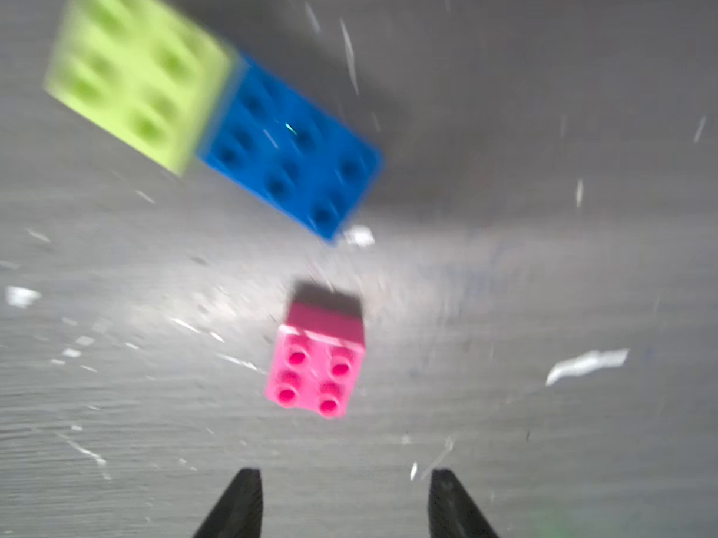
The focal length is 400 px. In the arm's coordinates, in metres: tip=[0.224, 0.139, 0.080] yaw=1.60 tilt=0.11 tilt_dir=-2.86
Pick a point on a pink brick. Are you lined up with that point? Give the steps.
Pink brick: at (318, 356)
Spot straight below the gripper: (361, 356)
Gap right in the picture ~ -0.015 m
Gap up in the picture ~ 0.000 m
Picture right, in the arm's axes = (cos(yaw), sin(yaw)) = (cos(1.60), sin(1.60)) = (-0.029, 1.000)
Picture up, in the arm's axes = (-sin(yaw), cos(yaw)) = (-1.000, -0.029)
Move = gap right * picture right + gap up * picture up = -0.015 * (-0.029, 1.000) + 0.000 * (-1.000, -0.029) = (0.000, -0.015) m
New position = tip + move = (0.224, 0.139) + (0.000, -0.015) = (0.224, 0.124) m
Length of the move = sqrt(0.000**2 + (-0.015)**2) = 0.015 m
Lined up (within 0.02 m)? 0.015 < 0.02, so yes
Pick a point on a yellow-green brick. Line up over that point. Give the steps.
Yellow-green brick: at (141, 69)
Spot straight below the gripper: (361, 356)
Gap right in the picture ~ -0.050 m
Gap up in the picture ~ 0.088 m
Picture right, in the arm's axes = (cos(yaw), sin(yaw)) = (cos(1.60), sin(1.60)) = (-0.029, 1.000)
Picture up, in the arm's axes = (-sin(yaw), cos(yaw)) = (-1.000, -0.029)
Move = gap right * picture right + gap up * picture up = -0.050 * (-0.029, 1.000) + 0.088 * (-1.000, -0.029) = (-0.087, -0.053) m
New position = tip + move = (0.224, 0.139) + (-0.087, -0.053) = (0.137, 0.086) m
Length of the move = sqrt((-0.087)**2 + (-0.053)**2) = 0.102 m
Lined up already (within 0.02 m)? 0.102 >= 0.02, so no
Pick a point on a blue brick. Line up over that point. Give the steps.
Blue brick: at (278, 148)
Spot straight below the gripper: (361, 356)
Gap right in the picture ~ -0.024 m
Gap up in the picture ~ 0.070 m
Picture right, in the arm's axes = (cos(yaw), sin(yaw)) = (cos(1.60), sin(1.60)) = (-0.029, 1.000)
Picture up, in the arm's axes = (-sin(yaw), cos(yaw)) = (-1.000, -0.029)
Move = gap right * picture right + gap up * picture up = -0.024 * (-0.029, 1.000) + 0.070 * (-1.000, -0.029) = (-0.069, -0.026) m
New position = tip + move = (0.224, 0.139) + (-0.069, -0.026) = (0.155, 0.113) m
Length of the move = sqrt((-0.069)**2 + (-0.026)**2) = 0.074 m
Lined up already (within 0.02 m)? 0.074 >= 0.02, so no
